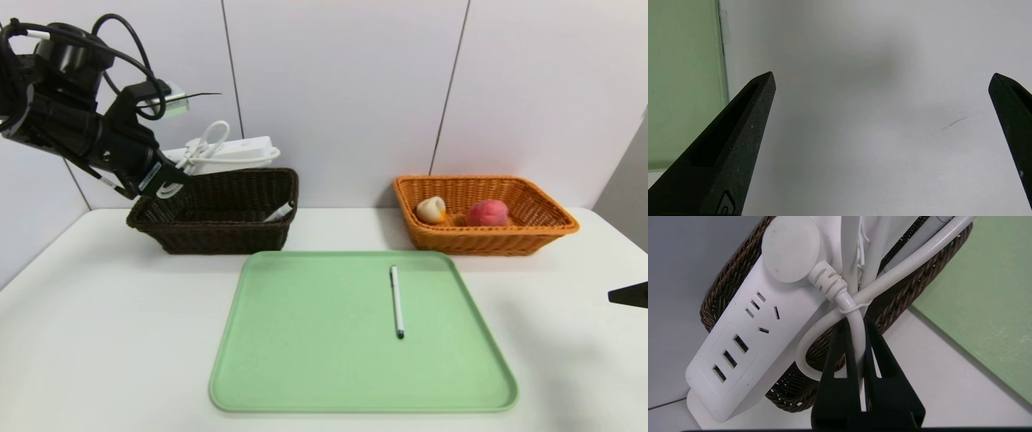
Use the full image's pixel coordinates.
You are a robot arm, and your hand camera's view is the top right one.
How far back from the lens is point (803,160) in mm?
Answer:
258
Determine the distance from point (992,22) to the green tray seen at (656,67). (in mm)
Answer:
304
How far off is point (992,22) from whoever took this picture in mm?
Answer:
230
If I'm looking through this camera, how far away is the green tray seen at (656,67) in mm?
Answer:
265
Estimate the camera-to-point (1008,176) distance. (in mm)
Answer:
238
